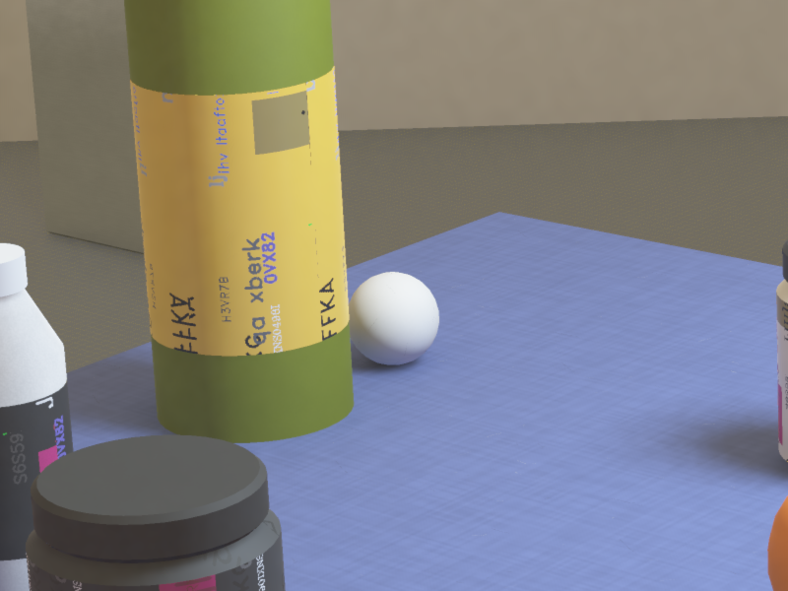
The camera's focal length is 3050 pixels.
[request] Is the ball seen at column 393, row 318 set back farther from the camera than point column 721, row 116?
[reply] No
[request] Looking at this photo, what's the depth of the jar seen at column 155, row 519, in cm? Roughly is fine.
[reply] 89
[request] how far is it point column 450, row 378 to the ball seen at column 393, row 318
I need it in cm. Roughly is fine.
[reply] 4
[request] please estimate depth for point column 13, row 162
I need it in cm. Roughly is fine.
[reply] 461
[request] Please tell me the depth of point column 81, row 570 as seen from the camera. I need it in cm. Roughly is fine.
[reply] 90
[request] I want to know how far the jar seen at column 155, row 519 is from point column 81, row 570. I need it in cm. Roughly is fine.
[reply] 3
